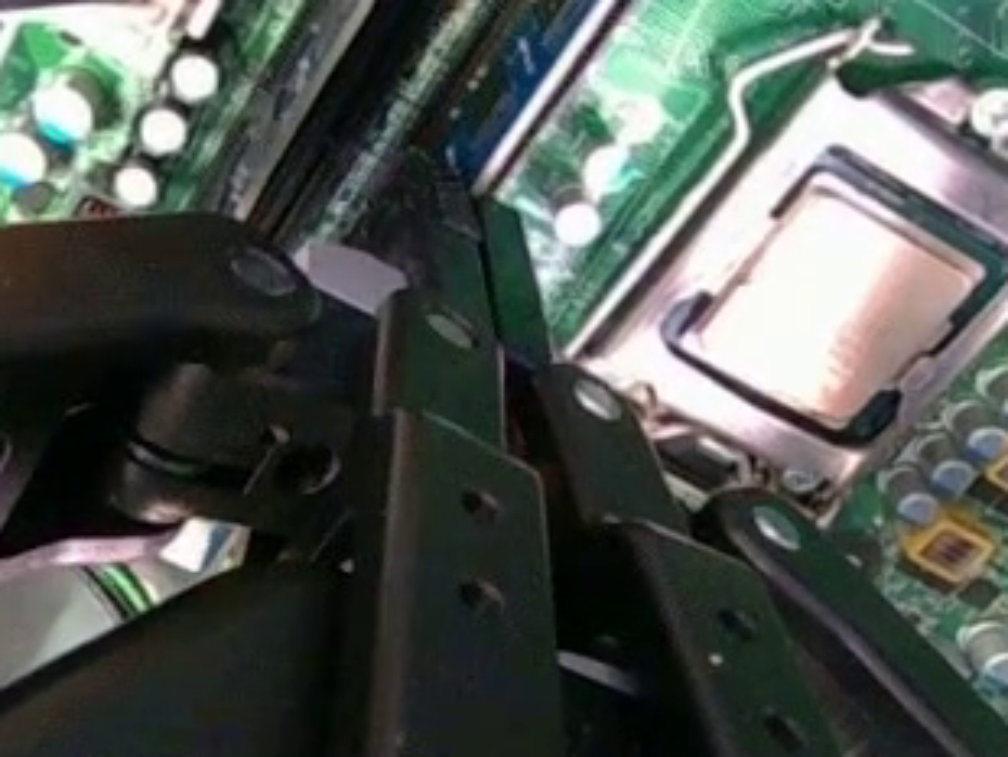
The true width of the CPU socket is 56 mm.
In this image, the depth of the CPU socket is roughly 181 mm.
